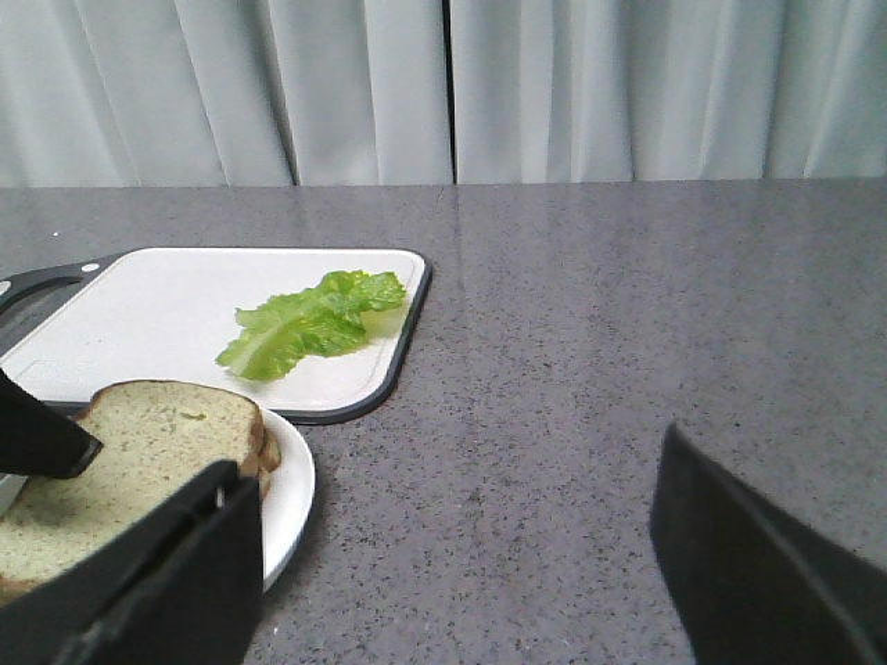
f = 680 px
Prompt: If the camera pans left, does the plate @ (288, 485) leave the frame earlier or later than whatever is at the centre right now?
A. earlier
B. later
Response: B.

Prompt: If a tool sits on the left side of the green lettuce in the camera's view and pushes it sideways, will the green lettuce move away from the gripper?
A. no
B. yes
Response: A.

